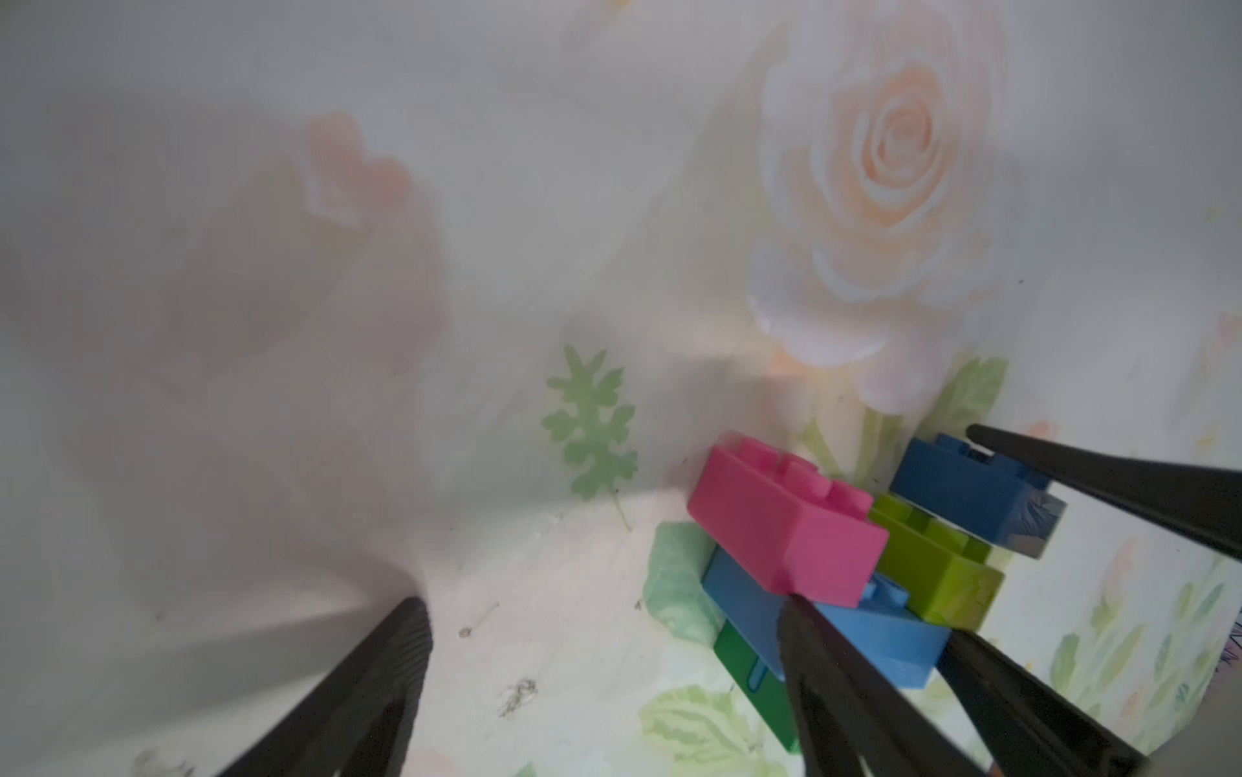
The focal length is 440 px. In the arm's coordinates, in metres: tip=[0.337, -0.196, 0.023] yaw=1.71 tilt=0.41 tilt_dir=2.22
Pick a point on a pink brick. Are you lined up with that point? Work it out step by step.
Pink brick: at (786, 519)
Where the gripper would land: (583, 570)
Offset right in the image ≈ 0.040 m
Offset up in the image ≈ 0.019 m
Image right, in the arm's axes = (cos(yaw), sin(yaw)) = (cos(1.71), sin(1.71)) = (-0.139, 0.990)
Image up, in the arm's axes = (-sin(yaw), cos(yaw)) = (-0.990, -0.139)
Move = offset right × image right + offset up × image up = 0.040 × (-0.139, 0.990) + 0.019 × (-0.990, -0.139) = (-0.024, 0.037) m
Target = tip + move = (0.337, -0.196) + (-0.024, 0.037) = (0.313, -0.159) m
Length of the move = √((-0.024)² + 0.037²) = 0.044 m
Lined up (within 0.02 m)? 0.044 ≥ 0.02, so no
